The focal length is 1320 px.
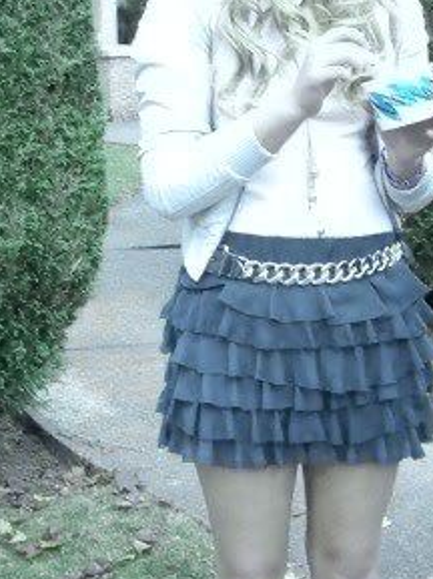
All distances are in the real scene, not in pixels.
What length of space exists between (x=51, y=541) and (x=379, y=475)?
173 centimetres

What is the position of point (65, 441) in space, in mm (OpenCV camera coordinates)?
(-542, 546, 4725)

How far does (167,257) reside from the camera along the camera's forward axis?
7891 millimetres

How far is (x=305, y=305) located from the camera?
2.37m

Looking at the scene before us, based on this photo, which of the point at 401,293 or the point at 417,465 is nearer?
the point at 401,293

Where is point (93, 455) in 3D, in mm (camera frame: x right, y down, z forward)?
(-433, 584, 4629)

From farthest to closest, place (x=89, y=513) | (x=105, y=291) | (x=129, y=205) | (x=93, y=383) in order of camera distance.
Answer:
(x=129, y=205)
(x=105, y=291)
(x=93, y=383)
(x=89, y=513)

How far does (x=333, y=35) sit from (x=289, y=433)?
70cm

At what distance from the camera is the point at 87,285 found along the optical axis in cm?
447

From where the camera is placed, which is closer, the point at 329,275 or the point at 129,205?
the point at 329,275

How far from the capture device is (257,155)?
7.34 ft

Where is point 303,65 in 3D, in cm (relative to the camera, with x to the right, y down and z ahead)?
(14, -37, 218)

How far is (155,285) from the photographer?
7.14 meters

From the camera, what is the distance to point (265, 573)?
2.48 m

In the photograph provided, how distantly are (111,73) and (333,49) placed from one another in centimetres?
1557

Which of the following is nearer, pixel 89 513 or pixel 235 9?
pixel 235 9

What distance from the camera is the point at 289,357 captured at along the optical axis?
2.37 meters

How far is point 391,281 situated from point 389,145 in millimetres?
280

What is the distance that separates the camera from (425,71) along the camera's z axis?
217cm

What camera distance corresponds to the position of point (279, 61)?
238 cm

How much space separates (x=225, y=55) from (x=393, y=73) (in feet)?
1.17

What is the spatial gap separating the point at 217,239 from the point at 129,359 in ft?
11.2

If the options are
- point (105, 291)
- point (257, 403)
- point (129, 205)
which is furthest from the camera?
point (129, 205)
